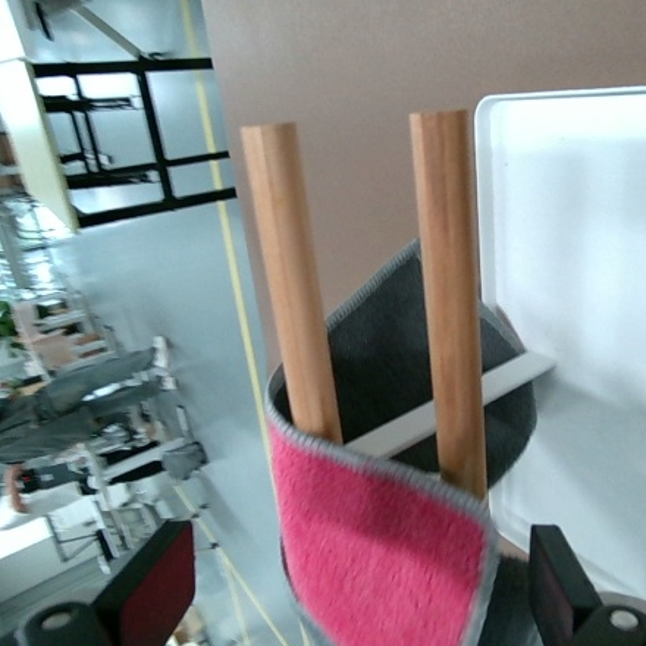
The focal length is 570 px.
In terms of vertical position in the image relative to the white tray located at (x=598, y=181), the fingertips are further down.
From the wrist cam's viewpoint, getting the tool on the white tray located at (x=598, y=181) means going up.
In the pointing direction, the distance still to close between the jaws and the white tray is 6.6 centimetres.
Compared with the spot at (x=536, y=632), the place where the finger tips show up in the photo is higher.
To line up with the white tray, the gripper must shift right.
